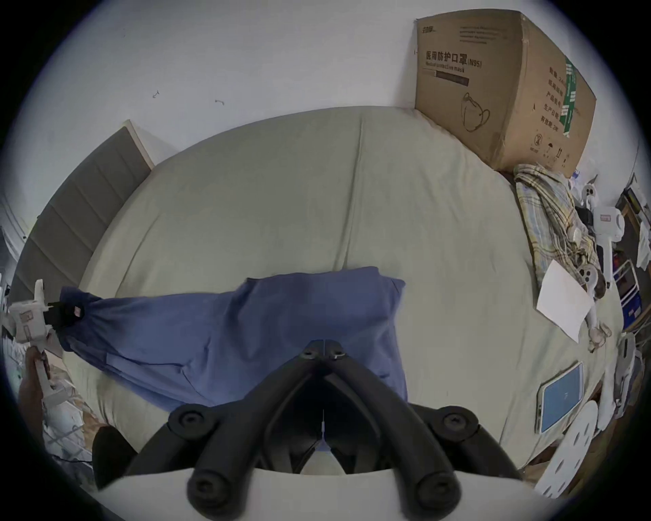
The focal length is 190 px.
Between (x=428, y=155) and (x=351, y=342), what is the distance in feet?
1.469

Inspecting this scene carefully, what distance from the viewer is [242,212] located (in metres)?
0.317

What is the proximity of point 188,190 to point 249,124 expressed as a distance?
1.783 ft

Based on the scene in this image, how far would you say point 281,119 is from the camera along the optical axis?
26.08 inches

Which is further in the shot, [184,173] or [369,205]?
[184,173]

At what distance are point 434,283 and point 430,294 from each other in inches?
0.65

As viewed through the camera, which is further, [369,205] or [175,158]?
[175,158]

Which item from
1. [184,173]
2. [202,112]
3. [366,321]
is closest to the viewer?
[366,321]

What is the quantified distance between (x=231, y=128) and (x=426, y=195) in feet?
3.140

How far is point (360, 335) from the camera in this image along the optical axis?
172 millimetres

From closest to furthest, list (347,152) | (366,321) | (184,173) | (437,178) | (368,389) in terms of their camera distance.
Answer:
1. (368,389)
2. (366,321)
3. (437,178)
4. (347,152)
5. (184,173)

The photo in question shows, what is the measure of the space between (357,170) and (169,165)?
925 mm

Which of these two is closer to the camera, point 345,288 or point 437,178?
point 345,288

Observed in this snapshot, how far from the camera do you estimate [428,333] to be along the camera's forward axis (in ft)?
0.585

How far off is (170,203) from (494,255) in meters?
0.716

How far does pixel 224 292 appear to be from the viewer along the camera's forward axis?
0.231 m

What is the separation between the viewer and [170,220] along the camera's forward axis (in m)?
0.351

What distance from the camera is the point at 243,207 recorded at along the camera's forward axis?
0.324 meters

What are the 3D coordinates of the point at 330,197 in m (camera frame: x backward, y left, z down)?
(-0.307, -0.008, -0.104)

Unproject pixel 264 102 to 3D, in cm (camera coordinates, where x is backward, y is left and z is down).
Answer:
(-65.3, 27.8, -72.4)

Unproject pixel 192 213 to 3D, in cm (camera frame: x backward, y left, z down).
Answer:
(-34.7, 29.2, -10.4)

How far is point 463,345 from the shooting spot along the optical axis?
16.3cm

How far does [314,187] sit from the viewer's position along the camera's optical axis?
1.081 feet
